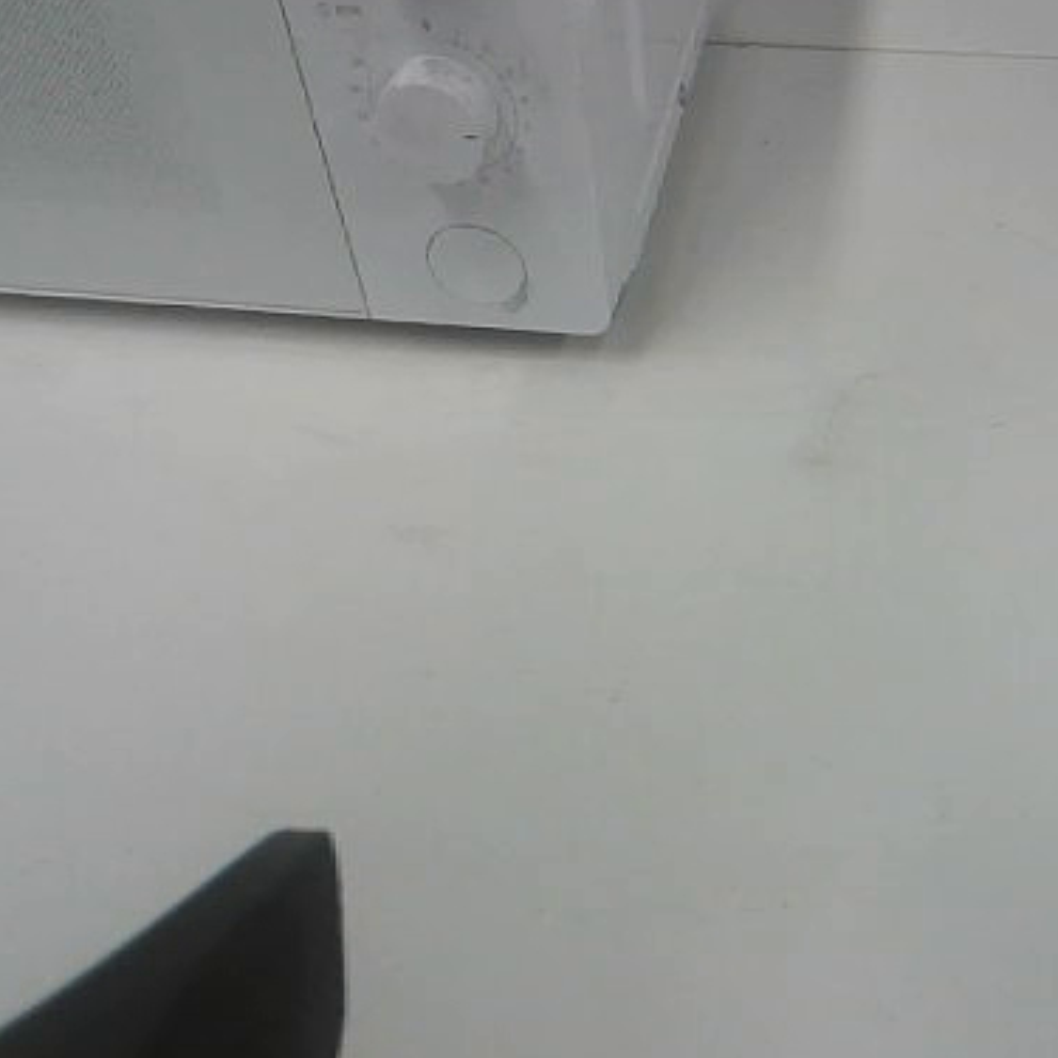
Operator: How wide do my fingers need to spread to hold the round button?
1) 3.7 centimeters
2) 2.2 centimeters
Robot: 1
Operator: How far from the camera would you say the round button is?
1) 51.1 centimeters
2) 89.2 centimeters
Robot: 1
